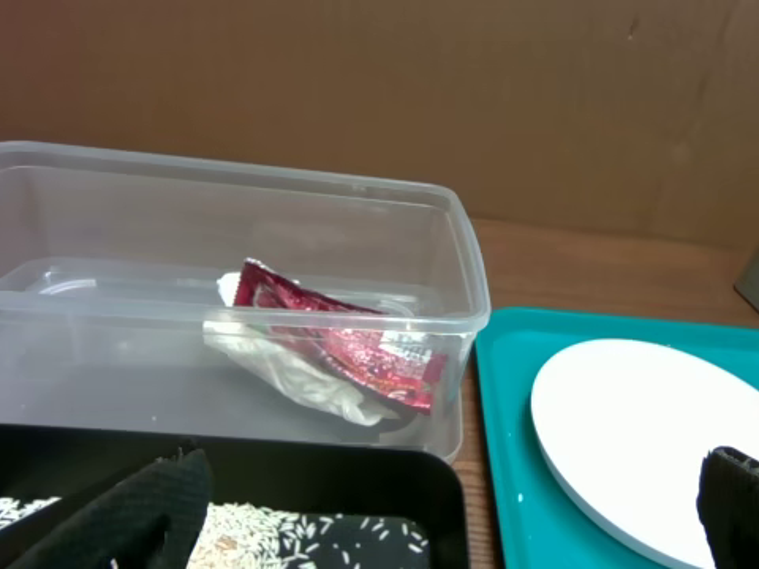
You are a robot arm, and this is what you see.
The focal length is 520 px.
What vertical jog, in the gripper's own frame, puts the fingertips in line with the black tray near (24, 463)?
Down: 10.5 cm.
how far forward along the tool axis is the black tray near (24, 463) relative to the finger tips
10.3 cm.
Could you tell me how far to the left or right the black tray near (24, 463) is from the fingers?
Left: 20.0 cm.
